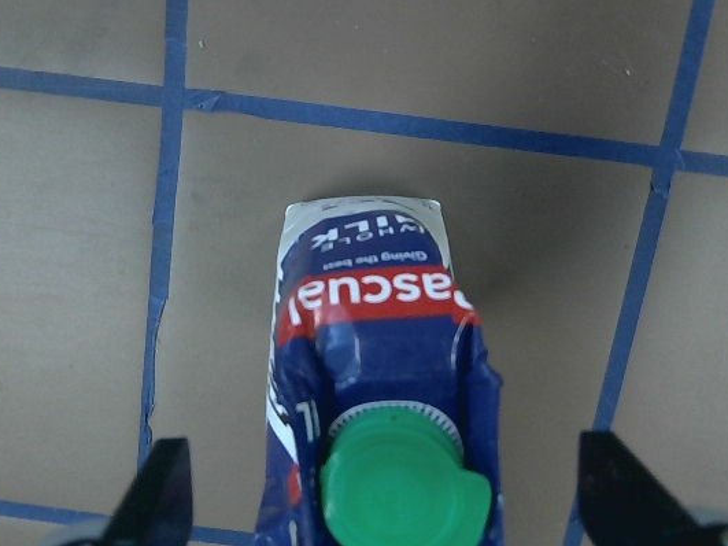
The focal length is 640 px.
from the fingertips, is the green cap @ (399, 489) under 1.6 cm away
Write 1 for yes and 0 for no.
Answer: 0
